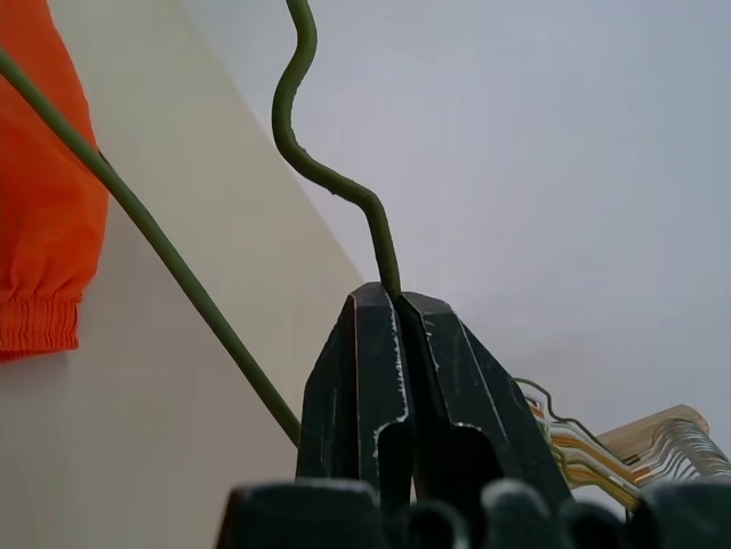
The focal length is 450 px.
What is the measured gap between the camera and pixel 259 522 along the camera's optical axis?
4.4 centimetres

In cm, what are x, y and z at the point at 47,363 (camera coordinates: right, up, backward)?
(-17.5, -5.2, -24.9)

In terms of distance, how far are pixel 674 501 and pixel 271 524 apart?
0.134 ft

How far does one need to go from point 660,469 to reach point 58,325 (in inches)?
21.75

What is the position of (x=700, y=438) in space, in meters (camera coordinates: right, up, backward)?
(0.354, -0.176, -0.466)

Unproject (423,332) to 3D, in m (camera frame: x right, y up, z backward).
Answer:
(0.010, -0.010, -0.071)

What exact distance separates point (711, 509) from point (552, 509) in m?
0.016

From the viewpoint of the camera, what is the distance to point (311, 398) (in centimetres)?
6.3

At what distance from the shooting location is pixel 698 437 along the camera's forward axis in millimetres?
468

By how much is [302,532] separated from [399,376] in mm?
25

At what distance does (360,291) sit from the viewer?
8.5cm

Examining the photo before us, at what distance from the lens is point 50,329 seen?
23.5 cm

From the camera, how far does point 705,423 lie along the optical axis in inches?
19.07

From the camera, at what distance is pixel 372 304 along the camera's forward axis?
0.253 ft

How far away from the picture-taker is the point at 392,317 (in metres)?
0.074

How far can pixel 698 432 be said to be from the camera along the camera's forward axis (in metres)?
0.471
